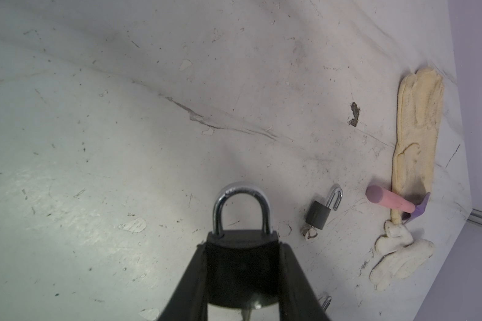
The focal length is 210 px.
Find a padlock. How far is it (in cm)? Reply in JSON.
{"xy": [318, 214], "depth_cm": 25.9}
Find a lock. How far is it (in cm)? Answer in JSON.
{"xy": [242, 252], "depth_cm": 8.4}
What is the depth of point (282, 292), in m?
0.079
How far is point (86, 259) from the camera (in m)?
0.157
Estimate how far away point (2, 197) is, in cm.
13.0
